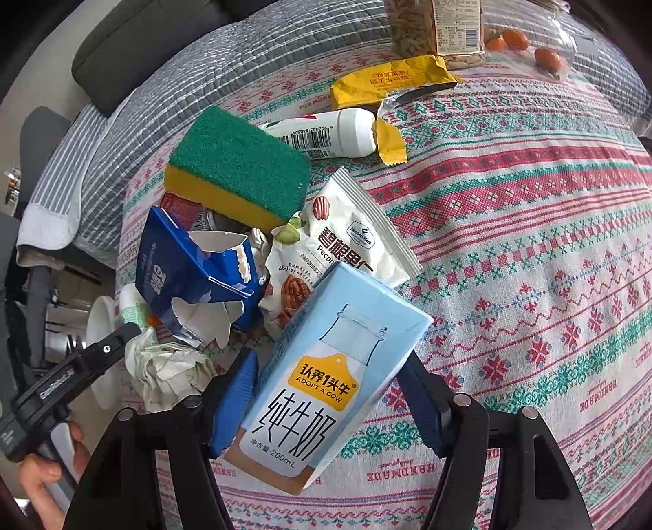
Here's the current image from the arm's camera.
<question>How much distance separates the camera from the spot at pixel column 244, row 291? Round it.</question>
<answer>~11 cm</answer>
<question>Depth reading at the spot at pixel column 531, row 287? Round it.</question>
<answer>~11 cm</answer>
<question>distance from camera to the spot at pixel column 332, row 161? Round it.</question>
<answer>~18 cm</answer>
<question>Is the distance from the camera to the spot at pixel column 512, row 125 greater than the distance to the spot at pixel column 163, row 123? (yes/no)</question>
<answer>No</answer>
